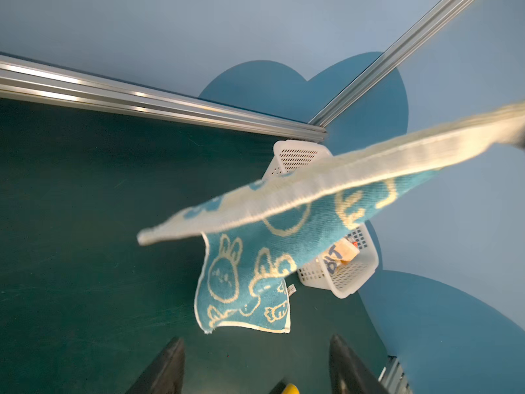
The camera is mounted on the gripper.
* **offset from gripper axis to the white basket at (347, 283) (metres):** 0.20 to the right, then 0.26 down
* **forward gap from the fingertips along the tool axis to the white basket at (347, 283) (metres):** 0.29
